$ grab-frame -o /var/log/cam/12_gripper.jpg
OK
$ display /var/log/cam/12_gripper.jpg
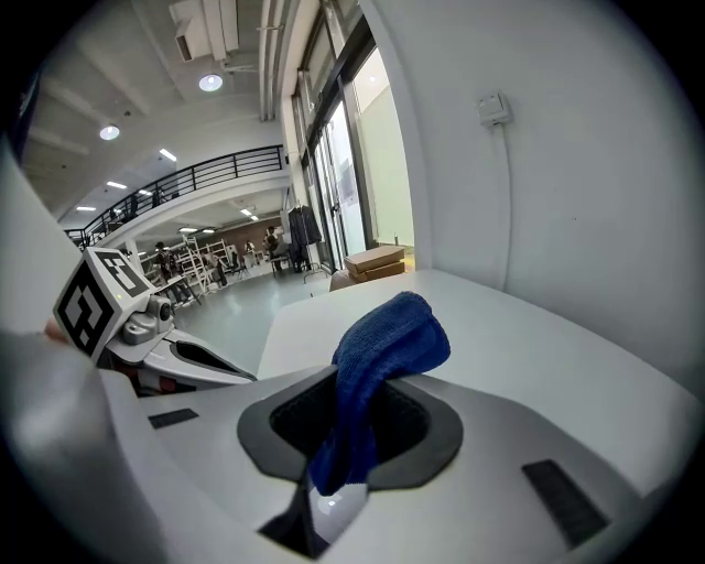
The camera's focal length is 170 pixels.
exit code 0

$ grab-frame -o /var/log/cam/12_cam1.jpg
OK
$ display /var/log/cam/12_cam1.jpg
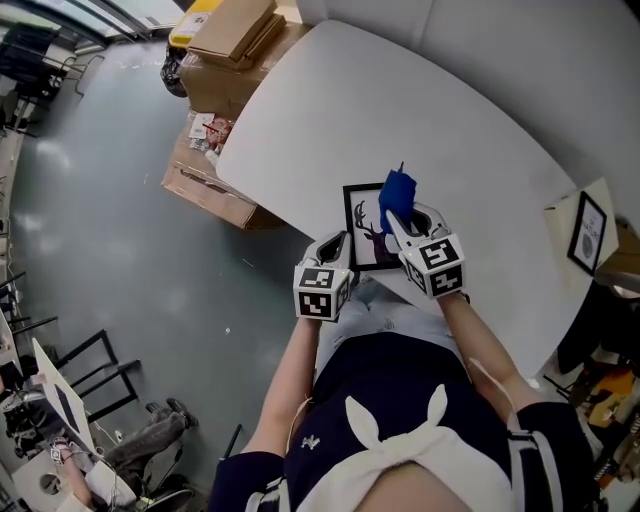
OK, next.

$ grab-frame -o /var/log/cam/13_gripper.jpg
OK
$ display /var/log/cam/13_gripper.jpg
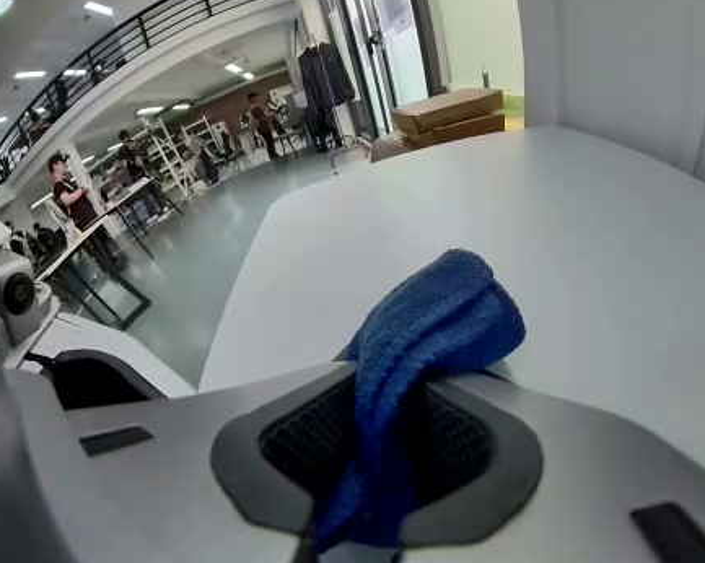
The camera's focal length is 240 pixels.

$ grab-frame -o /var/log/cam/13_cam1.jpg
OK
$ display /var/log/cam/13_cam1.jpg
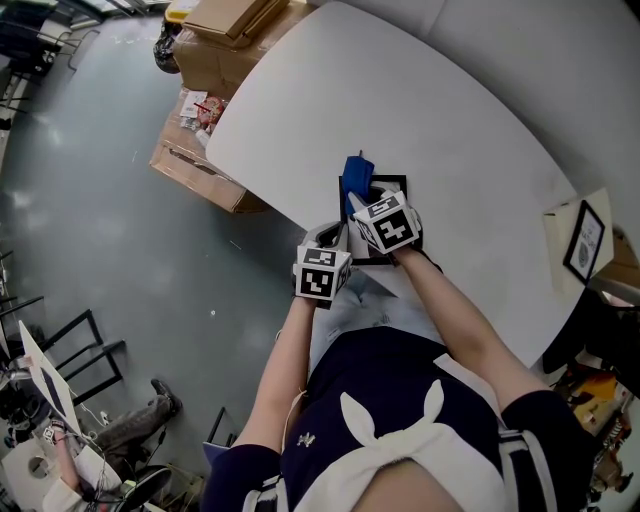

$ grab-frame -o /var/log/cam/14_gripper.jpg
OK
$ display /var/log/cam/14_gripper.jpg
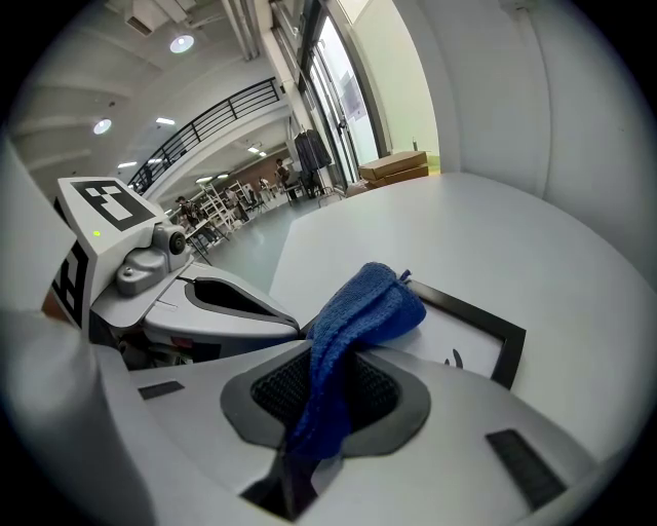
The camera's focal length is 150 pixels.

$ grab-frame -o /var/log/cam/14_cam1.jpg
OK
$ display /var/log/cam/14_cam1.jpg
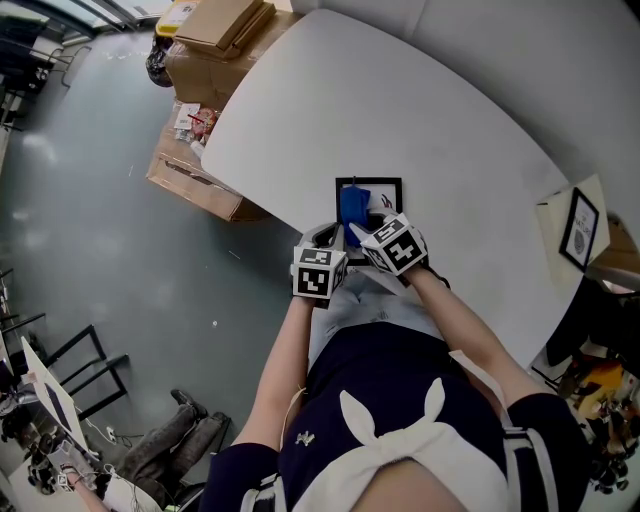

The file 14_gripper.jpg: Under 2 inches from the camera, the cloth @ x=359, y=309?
No.
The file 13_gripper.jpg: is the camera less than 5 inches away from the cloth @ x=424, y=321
Yes.
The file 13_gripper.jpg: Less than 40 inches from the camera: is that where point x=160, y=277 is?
No.
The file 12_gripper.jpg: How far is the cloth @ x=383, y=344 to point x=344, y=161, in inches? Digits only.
83.4
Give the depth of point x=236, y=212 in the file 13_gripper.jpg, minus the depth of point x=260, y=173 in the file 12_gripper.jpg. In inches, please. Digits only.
-24.5
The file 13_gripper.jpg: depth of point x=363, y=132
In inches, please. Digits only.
117.1
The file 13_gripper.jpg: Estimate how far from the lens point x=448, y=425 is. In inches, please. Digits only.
3.1
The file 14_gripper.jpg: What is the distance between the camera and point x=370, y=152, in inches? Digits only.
56.0
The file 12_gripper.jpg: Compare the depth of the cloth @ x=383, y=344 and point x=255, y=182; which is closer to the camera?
cloth @ x=383, y=344
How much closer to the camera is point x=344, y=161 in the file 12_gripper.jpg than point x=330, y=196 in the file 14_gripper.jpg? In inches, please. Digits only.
62.1
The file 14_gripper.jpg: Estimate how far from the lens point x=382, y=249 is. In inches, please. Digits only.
8.3
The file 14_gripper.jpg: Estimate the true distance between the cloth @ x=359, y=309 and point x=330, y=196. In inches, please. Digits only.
136.9
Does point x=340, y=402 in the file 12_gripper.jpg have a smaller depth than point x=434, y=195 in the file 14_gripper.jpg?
Yes.
